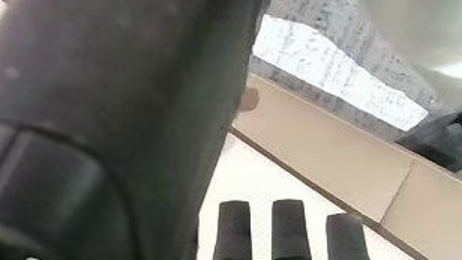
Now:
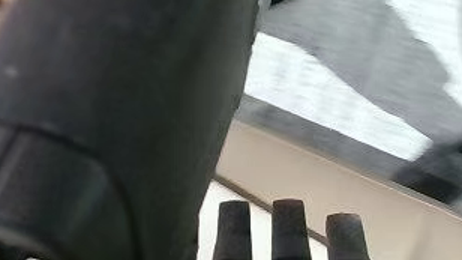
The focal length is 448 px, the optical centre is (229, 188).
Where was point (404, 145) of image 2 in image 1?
[402, 115]
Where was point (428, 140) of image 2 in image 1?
[426, 112]
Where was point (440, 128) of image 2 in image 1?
[438, 101]
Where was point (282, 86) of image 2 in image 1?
[288, 50]
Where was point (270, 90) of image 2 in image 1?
[277, 53]
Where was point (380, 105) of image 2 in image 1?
[383, 75]
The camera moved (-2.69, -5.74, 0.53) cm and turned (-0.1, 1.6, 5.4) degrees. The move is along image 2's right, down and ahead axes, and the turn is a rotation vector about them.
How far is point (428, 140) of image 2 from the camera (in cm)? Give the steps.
Same point in image 1: (426, 112)
Lens distortion: small
Corrected for the turn = (426, 112) rotated by (0.1, -1.6, -5.4) degrees = (403, 95)
Disparity in y = 95 - 140 = -45 px
Pixels from centre = 95 - 188 = -93 px
Depth = (focal length * move down - pixels from centre * move ahead) / disparity = (448 * (-5.74) - (-93) * 0.53) / (-45) = (-2571.52 - (-49.29)) / (-45) = -2522.23 / (-45) = 56.0 cm
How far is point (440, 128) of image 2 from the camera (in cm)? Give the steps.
Same point in image 1: (438, 101)
Lens distortion: small
Corrected for the turn = (438, 101) rotated by (0.1, -1.6, -5.4) degrees = (414, 83)
Disparity in y = 83 - 128 = -45 px
Pixels from centre = 83 - 188 = -105 px
Depth = (focal length * move down - pixels from centre * move ahead) / disparity = (448 * (-5.74) - (-105) * 0.53) / (-45) = (-2571.52 - (-55.65)) / (-45) = -2515.87 / (-45) = 55.9 cm
